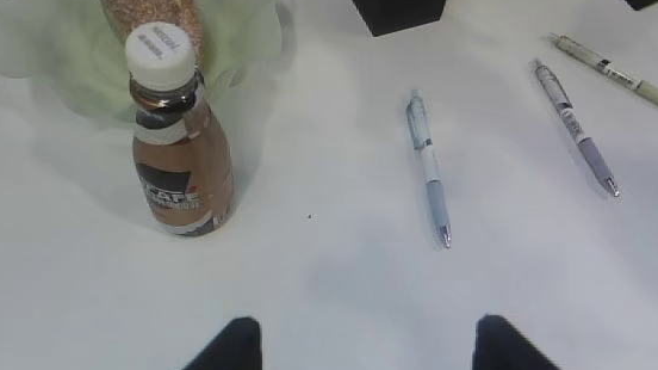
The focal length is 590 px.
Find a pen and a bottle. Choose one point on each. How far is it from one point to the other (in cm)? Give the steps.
Pen: at (548, 80), depth ≈ 53.1 cm
Bottle: at (182, 164), depth ≈ 33.8 cm
Offset in the image plane ≈ 28.7 cm
Depth offset = 53.1 − 33.8 = 19.3 cm
Straight-line distance = √(offset in the image plane² + depth offset²) = √(28.7² + 19.3²) = 34.6 cm
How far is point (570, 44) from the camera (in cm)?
55.4
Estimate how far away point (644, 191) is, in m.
0.490
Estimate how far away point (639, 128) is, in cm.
52.4
